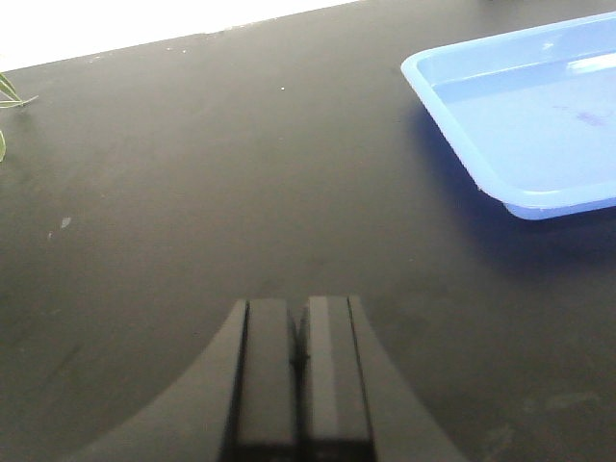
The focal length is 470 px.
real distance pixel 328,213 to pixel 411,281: 8.8 centimetres
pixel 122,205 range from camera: 40.4 centimetres
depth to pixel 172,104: 56.1 centimetres
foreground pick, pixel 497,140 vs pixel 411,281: pixel 411,281
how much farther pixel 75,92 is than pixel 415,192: 31.0 centimetres
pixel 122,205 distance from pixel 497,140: 31.0 centimetres
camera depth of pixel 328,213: 34.3 centimetres
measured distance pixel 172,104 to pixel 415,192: 33.9 centimetres
